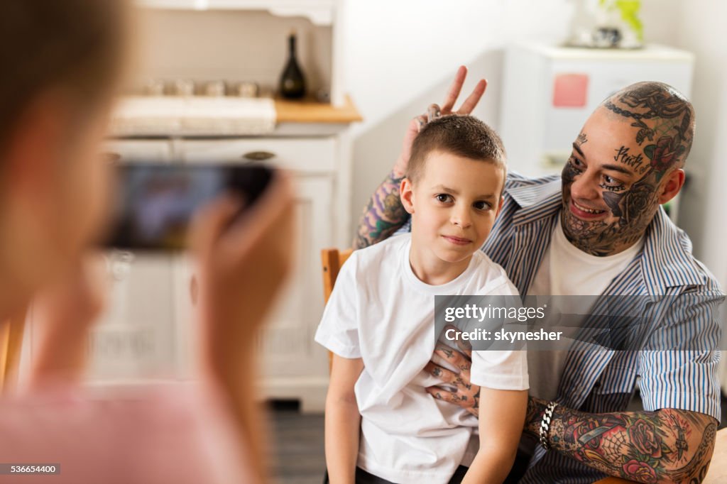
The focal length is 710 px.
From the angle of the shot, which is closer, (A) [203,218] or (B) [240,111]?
(A) [203,218]

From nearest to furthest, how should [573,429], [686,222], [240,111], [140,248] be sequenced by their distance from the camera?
1. [140,248]
2. [573,429]
3. [240,111]
4. [686,222]

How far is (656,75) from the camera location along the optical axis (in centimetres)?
266

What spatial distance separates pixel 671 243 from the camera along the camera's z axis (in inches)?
51.8

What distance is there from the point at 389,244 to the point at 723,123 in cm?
200

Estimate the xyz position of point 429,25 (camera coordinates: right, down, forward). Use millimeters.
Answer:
(278, -904, 2953)

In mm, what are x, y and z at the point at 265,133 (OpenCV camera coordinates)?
(-334, -371, 2420)

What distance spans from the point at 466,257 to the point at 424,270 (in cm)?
8

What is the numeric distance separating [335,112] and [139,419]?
89.2 inches

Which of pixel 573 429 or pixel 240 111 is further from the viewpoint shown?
pixel 240 111

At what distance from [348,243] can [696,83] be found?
1622 millimetres

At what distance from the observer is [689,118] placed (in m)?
1.30

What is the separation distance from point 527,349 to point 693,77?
2.15 metres

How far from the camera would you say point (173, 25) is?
2.79 meters

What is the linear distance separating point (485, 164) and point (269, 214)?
915 millimetres

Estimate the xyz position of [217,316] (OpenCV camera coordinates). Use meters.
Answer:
(-0.06, 0.03, 0.29)

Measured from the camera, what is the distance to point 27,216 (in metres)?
0.25

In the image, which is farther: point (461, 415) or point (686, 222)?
point (686, 222)

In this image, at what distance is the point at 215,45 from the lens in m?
2.84

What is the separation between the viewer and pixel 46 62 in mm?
241

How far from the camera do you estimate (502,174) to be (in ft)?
3.87

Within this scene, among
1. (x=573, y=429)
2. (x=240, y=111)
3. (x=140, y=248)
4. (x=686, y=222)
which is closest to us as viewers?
(x=140, y=248)

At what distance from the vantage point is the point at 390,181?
56.2 inches
